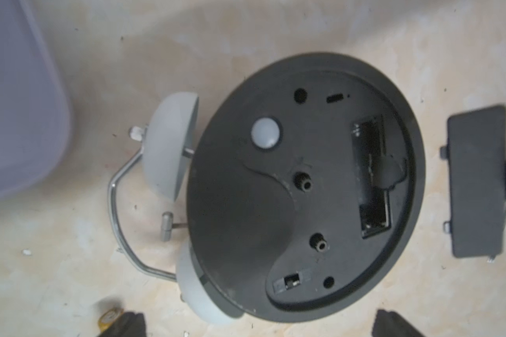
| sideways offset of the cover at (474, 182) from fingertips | 70 mm to the right |
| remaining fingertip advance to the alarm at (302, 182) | 32 mm |
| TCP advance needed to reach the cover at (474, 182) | 9 mm |
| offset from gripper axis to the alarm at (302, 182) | 22 mm to the right and 34 mm up |
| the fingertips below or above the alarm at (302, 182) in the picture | below |
